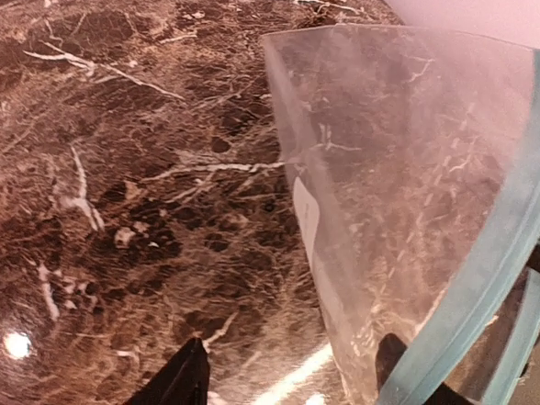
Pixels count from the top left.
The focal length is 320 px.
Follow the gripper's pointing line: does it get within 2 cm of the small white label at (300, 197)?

No

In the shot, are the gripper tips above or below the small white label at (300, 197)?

Below

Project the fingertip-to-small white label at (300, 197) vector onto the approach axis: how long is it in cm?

18.9 cm

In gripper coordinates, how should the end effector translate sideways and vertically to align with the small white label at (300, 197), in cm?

Right: 1.0 cm / down: 3.7 cm

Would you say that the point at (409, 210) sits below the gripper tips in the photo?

No

